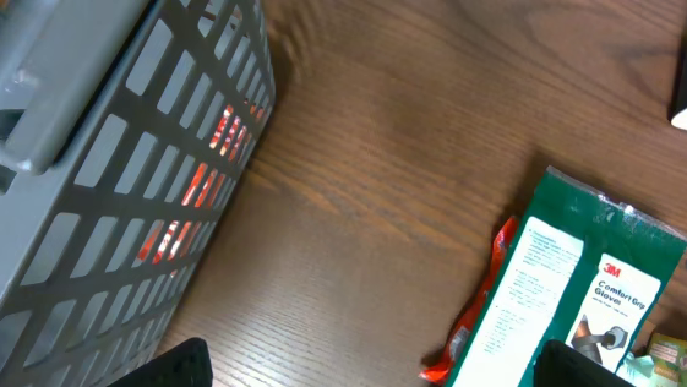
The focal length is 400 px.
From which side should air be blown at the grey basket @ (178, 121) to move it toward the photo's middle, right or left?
left

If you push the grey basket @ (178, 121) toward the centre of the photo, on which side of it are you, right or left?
left

